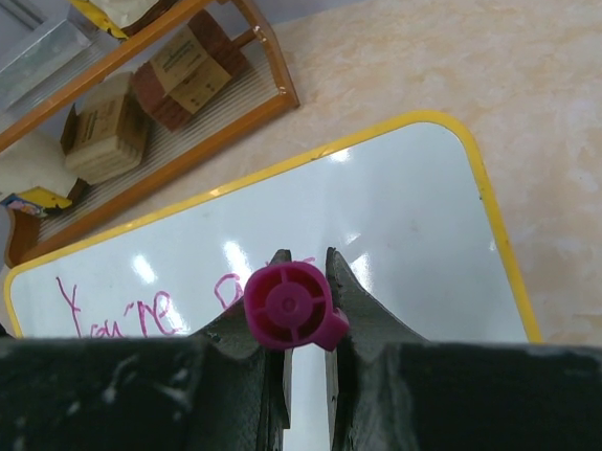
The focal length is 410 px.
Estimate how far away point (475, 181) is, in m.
0.184
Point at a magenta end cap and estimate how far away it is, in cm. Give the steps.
Pixel: (289, 312)
Edge pixels: (244, 306), (332, 306)
Span in the image = 332 - 244 = 88 px
Actual span ≈ 1.6 cm
Depth = focal length * actual span / span in the image = 410 * 1.6 / 88 = 7.5 cm
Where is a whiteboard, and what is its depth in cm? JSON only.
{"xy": [389, 195], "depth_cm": 19.7}
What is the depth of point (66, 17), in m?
0.471
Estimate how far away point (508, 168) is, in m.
0.352
